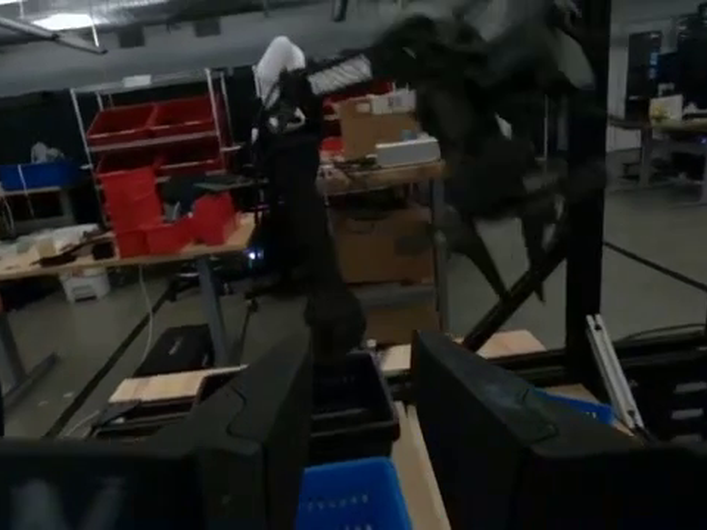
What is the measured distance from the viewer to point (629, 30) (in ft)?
17.140

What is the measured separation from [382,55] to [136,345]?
307.6 centimetres

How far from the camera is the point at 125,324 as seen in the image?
342.3 centimetres

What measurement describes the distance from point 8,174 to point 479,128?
4737 mm

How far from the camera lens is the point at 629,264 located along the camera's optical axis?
3433 millimetres

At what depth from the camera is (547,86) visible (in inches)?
15.15

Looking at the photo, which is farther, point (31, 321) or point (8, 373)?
point (31, 321)

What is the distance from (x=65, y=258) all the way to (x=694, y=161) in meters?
5.545

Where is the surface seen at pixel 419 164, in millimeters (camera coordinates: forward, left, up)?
(2223, -298, 465)

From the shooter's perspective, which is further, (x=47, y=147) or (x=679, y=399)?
(x=47, y=147)

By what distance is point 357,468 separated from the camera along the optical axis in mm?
298

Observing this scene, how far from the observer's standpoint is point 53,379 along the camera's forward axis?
2732 millimetres

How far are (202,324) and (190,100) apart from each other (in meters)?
2.147

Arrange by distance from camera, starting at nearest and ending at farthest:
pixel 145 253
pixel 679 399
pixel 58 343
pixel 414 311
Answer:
1. pixel 679 399
2. pixel 145 253
3. pixel 414 311
4. pixel 58 343

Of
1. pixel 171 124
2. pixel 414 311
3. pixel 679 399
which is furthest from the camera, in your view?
pixel 171 124

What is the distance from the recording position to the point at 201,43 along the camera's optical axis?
4.978m

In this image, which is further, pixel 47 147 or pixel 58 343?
pixel 47 147

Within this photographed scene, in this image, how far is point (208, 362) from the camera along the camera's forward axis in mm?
2519

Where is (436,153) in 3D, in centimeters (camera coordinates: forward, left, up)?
(222.5, -37.9, 51.2)

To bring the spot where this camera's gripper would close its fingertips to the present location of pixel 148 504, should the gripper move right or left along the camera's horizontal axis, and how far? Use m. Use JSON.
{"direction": "left", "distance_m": 0.018}

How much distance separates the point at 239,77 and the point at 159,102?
0.743 metres

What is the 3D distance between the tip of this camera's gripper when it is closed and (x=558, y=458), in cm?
5.7

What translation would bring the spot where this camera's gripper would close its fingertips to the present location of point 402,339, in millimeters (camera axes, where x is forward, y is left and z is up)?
(2342, -244, -360)

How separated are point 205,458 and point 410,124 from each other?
8.385ft

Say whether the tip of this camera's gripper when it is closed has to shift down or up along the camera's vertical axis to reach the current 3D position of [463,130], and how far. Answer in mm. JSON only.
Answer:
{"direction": "up", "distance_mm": 139}

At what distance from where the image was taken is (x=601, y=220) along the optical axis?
25.62 inches

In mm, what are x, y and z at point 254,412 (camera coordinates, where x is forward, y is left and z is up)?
(65, 14, -20)
